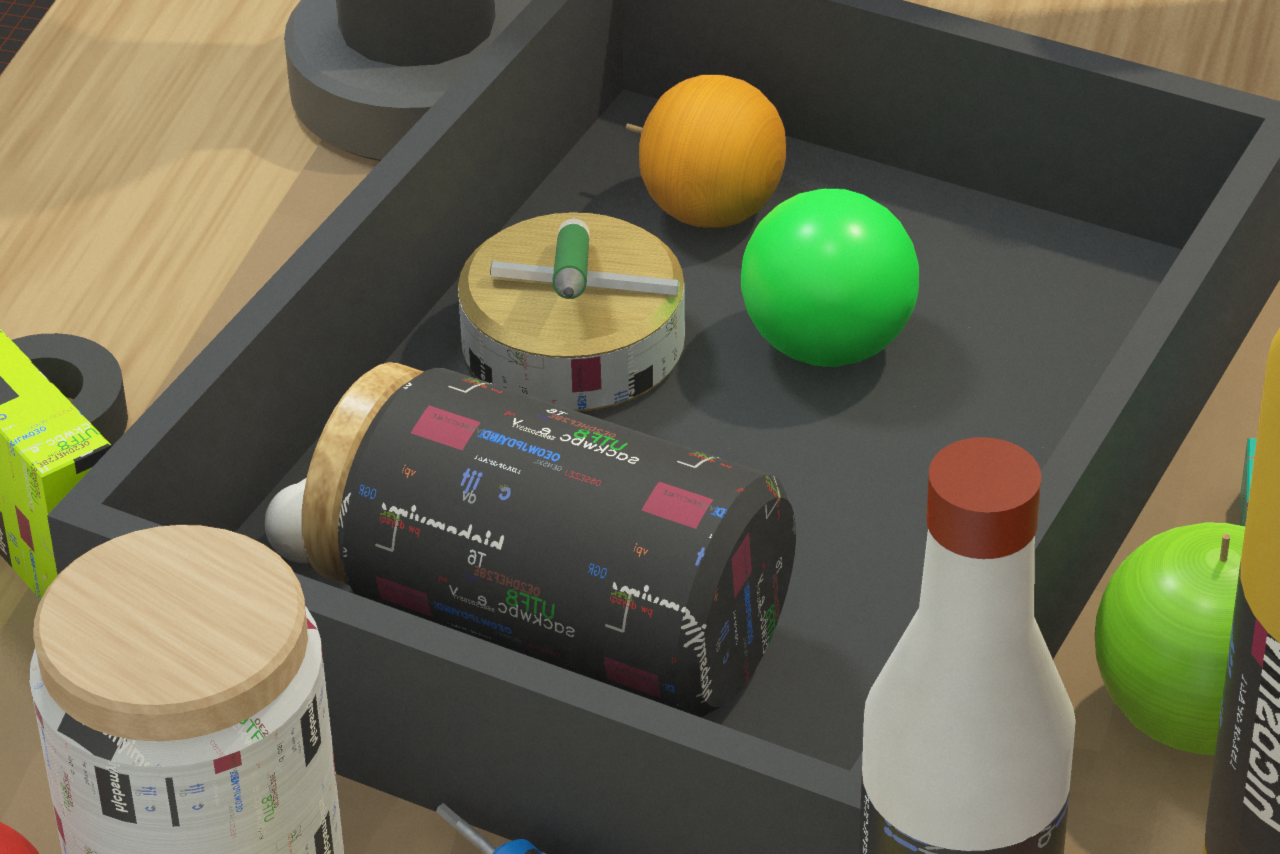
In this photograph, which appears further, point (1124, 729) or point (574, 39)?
point (574, 39)

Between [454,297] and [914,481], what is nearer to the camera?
[914,481]

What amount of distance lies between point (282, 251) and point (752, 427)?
21.6 centimetres

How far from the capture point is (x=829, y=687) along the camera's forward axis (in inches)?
46.79

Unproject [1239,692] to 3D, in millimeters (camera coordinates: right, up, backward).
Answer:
(176, -78, -1021)

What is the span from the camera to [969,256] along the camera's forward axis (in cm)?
136.5

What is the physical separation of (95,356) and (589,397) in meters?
0.187

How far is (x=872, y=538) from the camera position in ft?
4.082

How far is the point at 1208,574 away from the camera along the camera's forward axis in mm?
1128

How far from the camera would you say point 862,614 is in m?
1.215

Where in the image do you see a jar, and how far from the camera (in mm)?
(184, 700), 997 mm

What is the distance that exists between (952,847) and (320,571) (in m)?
0.302

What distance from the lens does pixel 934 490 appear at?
0.925 m

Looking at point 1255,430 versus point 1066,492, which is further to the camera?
point 1255,430

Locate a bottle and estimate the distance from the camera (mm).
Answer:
(971,680), 954 mm

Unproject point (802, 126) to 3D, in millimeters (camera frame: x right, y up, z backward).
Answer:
(66, 123, -1420)

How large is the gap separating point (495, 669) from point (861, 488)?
0.712 ft

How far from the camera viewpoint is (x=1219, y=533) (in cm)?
114.4

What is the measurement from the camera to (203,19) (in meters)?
1.507
